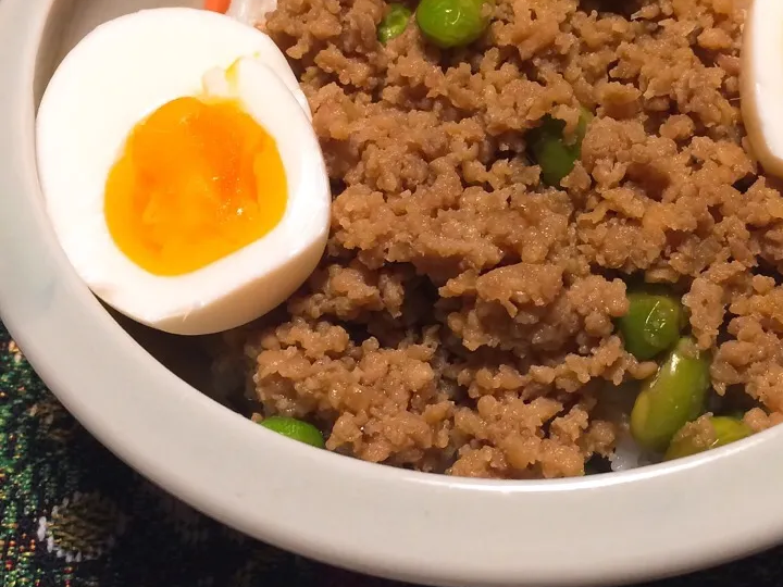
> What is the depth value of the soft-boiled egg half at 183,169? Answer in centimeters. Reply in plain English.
The distance from the camera to the soft-boiled egg half at 183,169 is 21.3cm.
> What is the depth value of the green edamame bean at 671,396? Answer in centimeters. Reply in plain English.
The distance from the camera to the green edamame bean at 671,396 is 20.7cm.
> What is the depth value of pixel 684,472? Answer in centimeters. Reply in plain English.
The distance from the camera to pixel 684,472 is 18.5cm.
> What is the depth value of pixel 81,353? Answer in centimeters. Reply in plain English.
The distance from the camera to pixel 81,353 is 19.7cm.
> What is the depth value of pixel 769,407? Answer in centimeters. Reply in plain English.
The distance from the camera to pixel 769,407 is 20.8cm.
